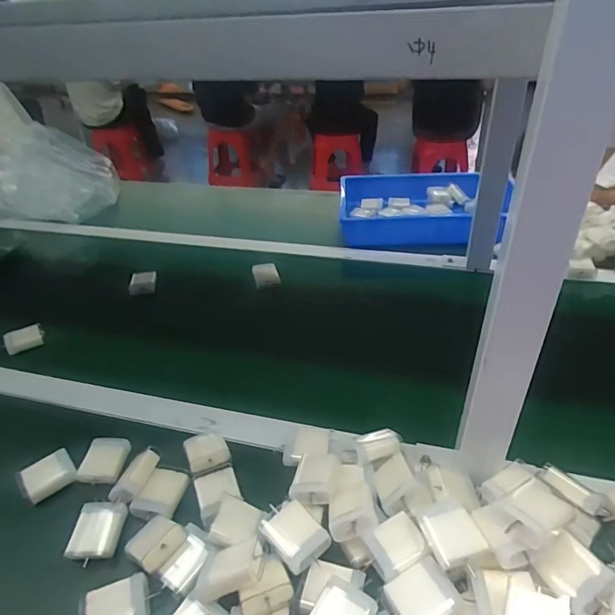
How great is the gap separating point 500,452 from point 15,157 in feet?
3.93

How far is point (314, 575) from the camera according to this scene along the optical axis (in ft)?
1.26

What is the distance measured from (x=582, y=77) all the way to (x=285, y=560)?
1.305 ft

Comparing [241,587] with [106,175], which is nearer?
[241,587]

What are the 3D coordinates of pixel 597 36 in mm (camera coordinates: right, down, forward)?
(151, -141, 242)

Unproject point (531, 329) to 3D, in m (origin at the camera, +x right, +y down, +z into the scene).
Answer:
(0.168, 0.016, 0.349)

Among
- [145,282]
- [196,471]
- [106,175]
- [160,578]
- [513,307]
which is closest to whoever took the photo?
[513,307]

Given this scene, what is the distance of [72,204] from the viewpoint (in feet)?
3.37

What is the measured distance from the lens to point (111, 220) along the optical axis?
112.1 centimetres

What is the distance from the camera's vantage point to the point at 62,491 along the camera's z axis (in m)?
0.51

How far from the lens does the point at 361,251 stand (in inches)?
35.64

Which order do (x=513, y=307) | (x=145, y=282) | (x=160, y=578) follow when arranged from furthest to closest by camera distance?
(x=145, y=282) > (x=160, y=578) > (x=513, y=307)

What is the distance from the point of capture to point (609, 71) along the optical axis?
24.9cm

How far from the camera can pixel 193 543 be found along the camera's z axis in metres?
0.42

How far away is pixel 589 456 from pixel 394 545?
0.27m

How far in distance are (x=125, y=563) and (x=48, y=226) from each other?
0.84 meters

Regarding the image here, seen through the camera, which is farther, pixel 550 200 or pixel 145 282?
pixel 145 282

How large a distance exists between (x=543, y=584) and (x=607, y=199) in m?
0.93

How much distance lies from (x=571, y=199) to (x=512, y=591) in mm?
276

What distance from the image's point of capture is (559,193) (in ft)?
0.94

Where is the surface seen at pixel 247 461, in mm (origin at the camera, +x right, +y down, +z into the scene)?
(-63, 162, 489)

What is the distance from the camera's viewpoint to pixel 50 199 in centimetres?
101.1

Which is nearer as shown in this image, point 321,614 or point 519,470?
point 321,614
